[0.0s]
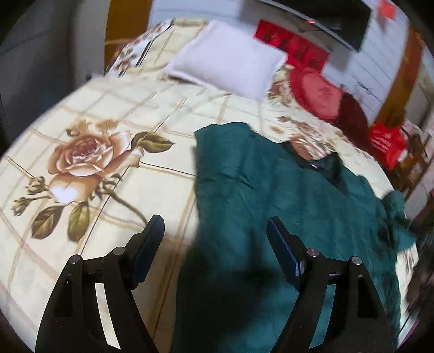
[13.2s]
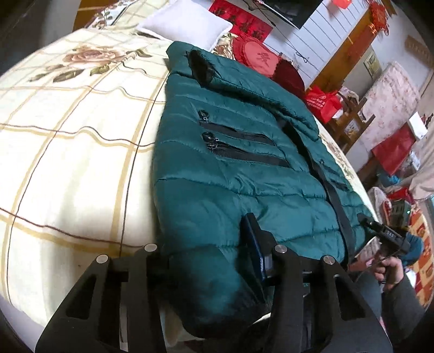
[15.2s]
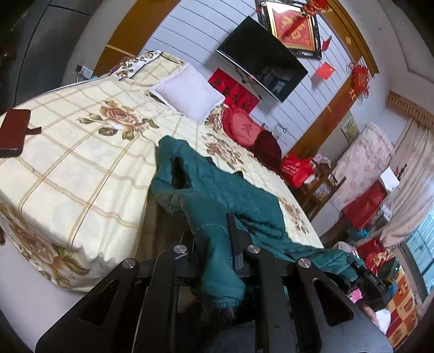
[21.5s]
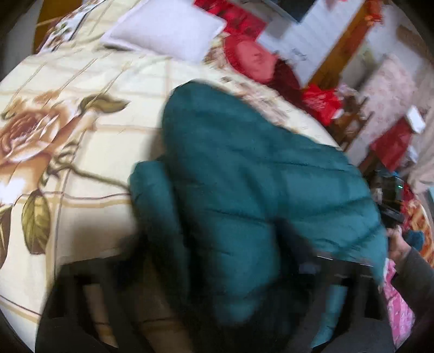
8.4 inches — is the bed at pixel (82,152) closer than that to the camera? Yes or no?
Yes.
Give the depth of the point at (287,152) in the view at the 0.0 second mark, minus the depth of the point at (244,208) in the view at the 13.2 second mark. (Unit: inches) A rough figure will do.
7
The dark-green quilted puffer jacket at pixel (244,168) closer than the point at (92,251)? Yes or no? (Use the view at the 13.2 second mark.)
No.
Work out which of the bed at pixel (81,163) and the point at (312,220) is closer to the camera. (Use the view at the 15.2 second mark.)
bed at pixel (81,163)
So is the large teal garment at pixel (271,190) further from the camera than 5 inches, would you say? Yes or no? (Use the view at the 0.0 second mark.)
Yes.
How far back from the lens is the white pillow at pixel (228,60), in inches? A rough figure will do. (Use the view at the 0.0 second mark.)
21
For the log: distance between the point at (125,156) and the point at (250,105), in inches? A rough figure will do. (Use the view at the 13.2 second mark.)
9
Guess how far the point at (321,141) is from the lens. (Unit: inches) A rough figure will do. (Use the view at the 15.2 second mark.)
66
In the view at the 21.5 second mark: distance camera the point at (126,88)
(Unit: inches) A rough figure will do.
9
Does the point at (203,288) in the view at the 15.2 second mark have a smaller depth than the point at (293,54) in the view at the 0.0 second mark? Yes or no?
Yes.
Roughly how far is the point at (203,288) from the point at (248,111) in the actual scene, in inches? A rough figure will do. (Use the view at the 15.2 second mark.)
62
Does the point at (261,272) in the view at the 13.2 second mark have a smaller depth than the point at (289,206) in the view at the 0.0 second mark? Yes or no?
Yes.
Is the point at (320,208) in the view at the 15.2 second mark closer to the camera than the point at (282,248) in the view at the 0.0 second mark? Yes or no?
No.
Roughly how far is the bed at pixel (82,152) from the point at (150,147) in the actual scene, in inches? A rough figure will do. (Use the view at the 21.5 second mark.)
3
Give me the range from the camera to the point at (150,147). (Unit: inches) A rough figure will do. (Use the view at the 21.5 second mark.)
7
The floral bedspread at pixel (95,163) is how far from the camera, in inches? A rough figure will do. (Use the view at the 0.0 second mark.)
8
